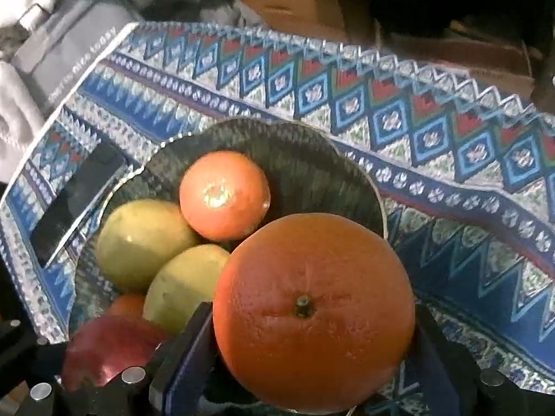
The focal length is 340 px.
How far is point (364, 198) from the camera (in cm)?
18.0
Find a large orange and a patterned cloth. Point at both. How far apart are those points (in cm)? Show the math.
Large orange: at (312, 301), depth ≈ 8.8 cm
Patterned cloth: at (546, 254), depth ≈ 16.7 cm
Difference across the image ≈ 14.0 cm
Depth difference = 16.7 - 8.8 = 7.9 cm
Straight-line distance = √(difference across the image² + depth difference²) = √(14.0² + 7.9²) = 16.1 cm
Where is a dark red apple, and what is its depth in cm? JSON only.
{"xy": [108, 345], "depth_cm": 12.1}
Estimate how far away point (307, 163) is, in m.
0.220
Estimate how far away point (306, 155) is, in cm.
21.7
